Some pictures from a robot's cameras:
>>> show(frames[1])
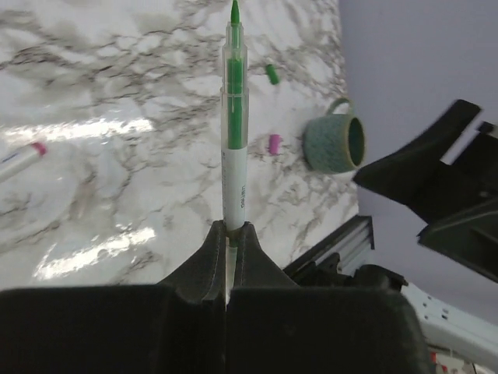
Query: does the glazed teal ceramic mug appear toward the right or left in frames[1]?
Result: Right
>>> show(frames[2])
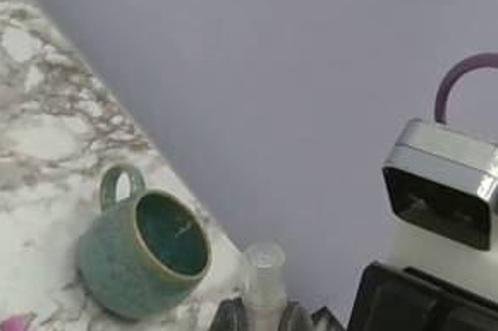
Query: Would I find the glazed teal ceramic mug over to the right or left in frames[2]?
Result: Left
